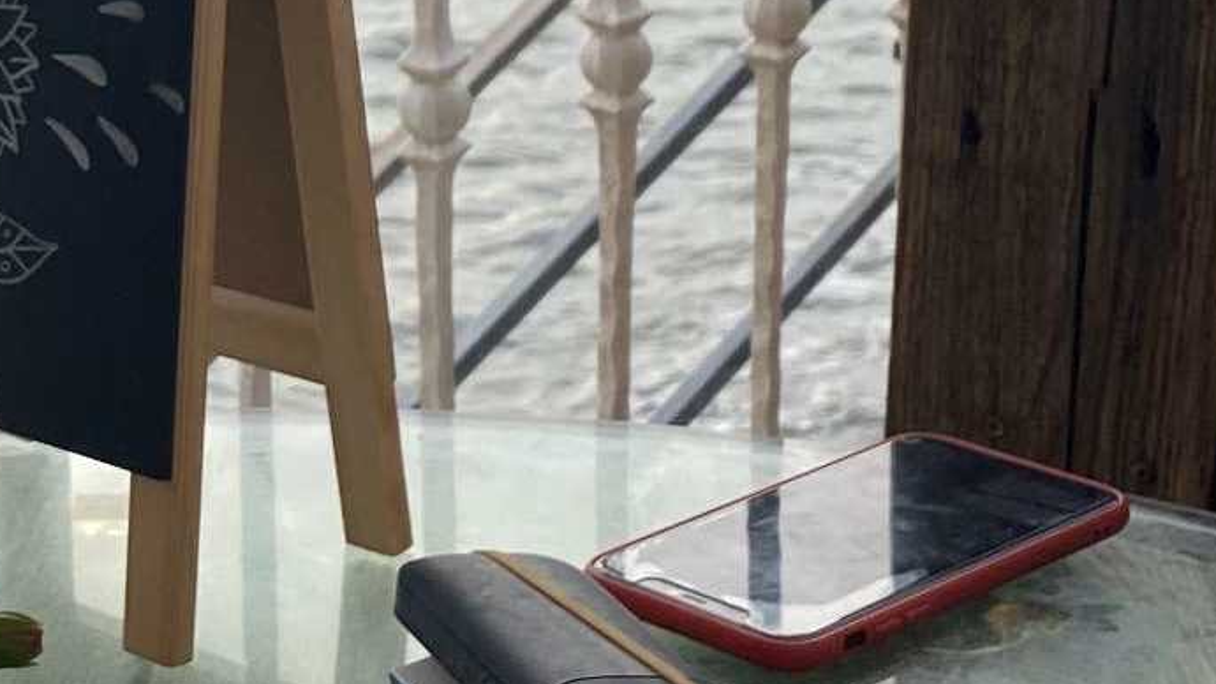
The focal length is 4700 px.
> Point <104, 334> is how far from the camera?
Approximately 117.7 cm.
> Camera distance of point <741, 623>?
It's roughly 109.4 cm from the lens.
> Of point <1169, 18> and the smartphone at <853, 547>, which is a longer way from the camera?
It would be point <1169, 18>.
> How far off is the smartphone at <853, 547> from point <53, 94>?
Looks like 22.8 cm.
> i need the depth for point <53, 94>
Maybe 118.9 cm.
